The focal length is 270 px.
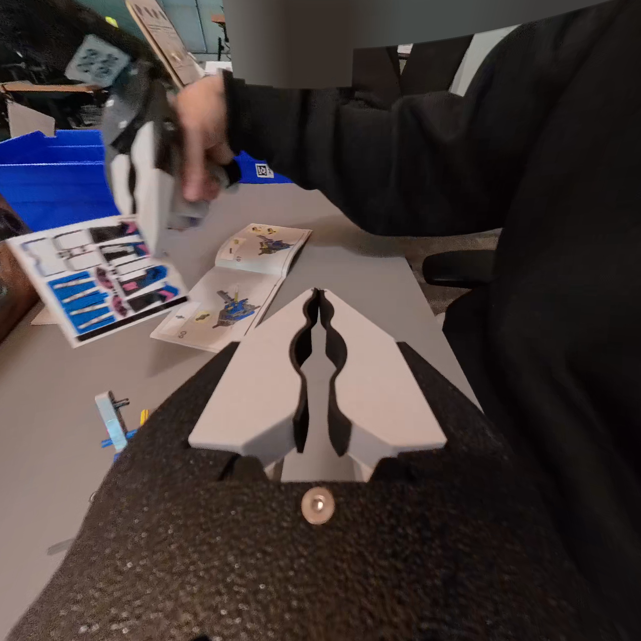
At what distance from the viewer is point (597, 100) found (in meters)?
0.191

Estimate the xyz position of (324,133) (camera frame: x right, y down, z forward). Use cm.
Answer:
(0.4, -18.9, 27.2)

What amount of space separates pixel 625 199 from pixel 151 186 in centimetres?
33.0

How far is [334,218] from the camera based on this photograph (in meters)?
0.473

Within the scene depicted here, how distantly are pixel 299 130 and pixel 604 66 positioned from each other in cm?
23.5

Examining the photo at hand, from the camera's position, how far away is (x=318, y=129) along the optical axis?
272mm

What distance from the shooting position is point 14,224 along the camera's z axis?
0.299 meters

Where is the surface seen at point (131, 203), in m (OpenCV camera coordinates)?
(-0.152, -0.094, 0.217)

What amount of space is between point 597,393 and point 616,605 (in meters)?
0.114

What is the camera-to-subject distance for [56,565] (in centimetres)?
15.9

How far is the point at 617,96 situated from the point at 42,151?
31.52 inches

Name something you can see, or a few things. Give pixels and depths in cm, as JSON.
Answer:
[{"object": "sheet", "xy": [97, 277], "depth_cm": 19.1}, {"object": "open instruction booklet", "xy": [242, 287], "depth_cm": 33.9}, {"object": "black chair armrest", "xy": [457, 267], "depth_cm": 42.5}, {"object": "blue bin", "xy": [52, 180], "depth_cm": 37.7}, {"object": "grey table", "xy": [69, 451], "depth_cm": 20.3}]

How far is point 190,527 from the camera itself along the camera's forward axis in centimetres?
4.7

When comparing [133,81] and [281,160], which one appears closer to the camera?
[133,81]

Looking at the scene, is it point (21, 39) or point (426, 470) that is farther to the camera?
point (21, 39)

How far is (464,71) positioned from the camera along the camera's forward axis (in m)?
2.744

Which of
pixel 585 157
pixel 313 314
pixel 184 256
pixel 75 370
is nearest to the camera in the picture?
pixel 313 314

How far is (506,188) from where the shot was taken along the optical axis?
0.946 feet
